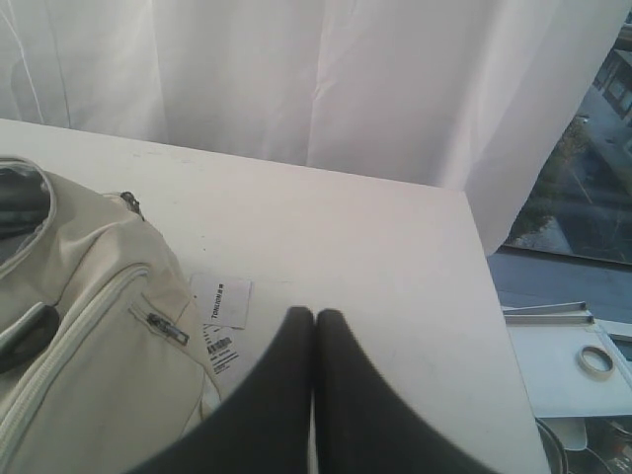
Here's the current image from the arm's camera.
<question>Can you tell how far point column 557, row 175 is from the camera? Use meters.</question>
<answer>Looks like 2.153 m.</answer>
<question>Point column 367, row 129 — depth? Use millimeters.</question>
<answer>Roughly 802 mm from the viewpoint.</answer>
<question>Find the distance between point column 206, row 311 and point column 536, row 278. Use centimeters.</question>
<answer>Somewhere around 142.9 cm.</answer>
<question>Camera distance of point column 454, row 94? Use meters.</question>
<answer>The camera is 0.758 m from point column 454, row 94.</answer>
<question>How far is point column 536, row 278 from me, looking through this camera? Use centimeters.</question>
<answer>Roughly 166.7 cm.</answer>
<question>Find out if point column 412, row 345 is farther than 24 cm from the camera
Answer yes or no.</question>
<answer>Yes.</answer>
